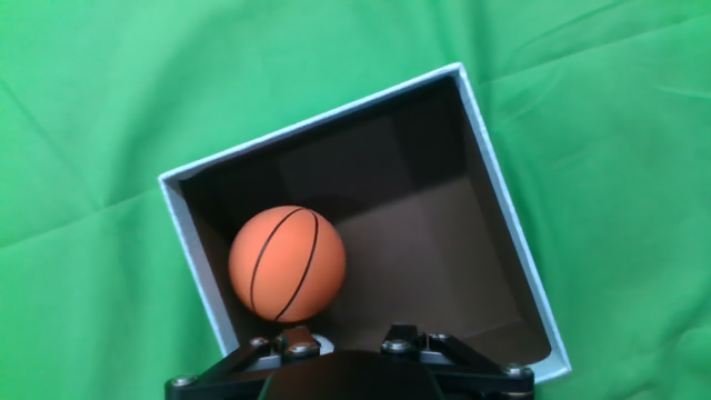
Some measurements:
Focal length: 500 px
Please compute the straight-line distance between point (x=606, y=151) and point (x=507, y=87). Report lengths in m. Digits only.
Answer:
0.070
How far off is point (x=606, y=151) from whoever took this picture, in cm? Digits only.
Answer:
29.9
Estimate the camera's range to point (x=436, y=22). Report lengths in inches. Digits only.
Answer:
11.7
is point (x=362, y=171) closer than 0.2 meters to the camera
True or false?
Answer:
False
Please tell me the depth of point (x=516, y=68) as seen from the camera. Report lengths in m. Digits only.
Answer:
0.298
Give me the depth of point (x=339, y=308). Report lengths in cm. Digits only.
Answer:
29.9
